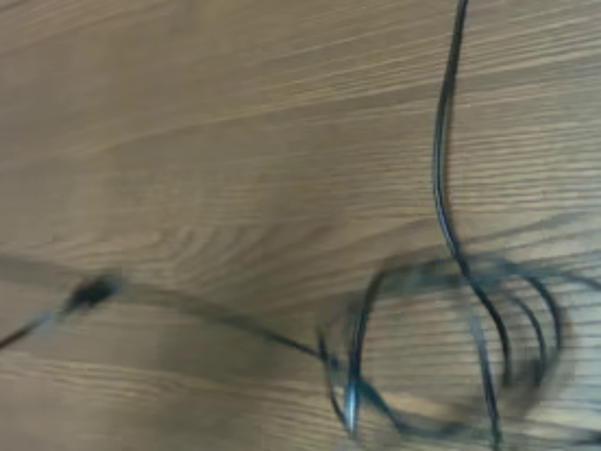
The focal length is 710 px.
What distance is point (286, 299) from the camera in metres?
0.547

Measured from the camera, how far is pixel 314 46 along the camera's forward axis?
1.818 ft

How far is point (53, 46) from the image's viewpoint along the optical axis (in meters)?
0.776

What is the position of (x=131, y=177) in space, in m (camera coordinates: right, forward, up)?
(-0.151, 0.679, 0.043)

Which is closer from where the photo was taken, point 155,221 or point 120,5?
point 155,221

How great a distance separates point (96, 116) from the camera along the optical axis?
0.720m

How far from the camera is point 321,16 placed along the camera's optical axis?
552mm

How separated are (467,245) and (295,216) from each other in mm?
148

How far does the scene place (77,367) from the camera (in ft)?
2.312

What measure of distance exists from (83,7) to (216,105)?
22.5cm

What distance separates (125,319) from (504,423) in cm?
37.5

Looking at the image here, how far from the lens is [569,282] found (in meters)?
0.408

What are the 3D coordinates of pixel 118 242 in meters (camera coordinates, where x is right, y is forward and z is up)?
(-0.165, 0.682, -0.017)

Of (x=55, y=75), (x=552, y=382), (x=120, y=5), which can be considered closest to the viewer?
(x=552, y=382)

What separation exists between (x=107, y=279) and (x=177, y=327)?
0.105m

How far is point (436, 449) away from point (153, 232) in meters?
0.328

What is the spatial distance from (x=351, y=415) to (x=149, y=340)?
0.225 metres

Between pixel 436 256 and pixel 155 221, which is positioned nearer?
pixel 436 256

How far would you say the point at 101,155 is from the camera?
71.0 cm

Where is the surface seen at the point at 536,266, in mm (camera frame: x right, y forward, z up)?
(146, 422, -25)

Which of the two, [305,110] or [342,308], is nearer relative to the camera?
[342,308]

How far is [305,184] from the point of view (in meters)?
0.546

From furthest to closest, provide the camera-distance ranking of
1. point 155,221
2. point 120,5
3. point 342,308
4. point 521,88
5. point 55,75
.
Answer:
point 55,75 > point 120,5 > point 155,221 > point 342,308 > point 521,88
